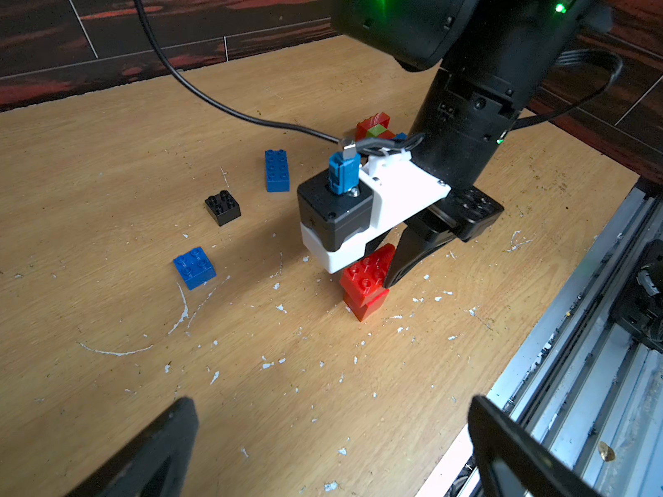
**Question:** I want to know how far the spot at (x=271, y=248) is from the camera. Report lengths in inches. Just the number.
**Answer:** 13.6

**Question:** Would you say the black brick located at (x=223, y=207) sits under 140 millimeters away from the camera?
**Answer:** No

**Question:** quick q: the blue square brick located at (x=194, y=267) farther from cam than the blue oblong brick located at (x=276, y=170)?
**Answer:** No

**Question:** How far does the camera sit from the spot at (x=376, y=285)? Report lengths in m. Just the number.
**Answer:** 0.260

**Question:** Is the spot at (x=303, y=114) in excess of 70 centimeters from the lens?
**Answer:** No

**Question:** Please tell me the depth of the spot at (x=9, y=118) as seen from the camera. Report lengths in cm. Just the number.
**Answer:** 40.0

